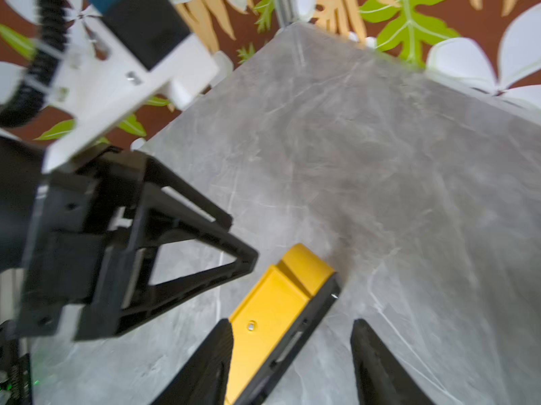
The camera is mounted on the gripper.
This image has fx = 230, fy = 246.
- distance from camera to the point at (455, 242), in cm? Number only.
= 23.7
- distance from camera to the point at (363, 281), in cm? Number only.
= 25.3
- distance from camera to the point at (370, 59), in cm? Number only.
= 39.6
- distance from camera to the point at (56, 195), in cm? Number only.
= 9.6
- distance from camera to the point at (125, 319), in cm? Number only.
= 11.6
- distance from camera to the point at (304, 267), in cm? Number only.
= 18.6
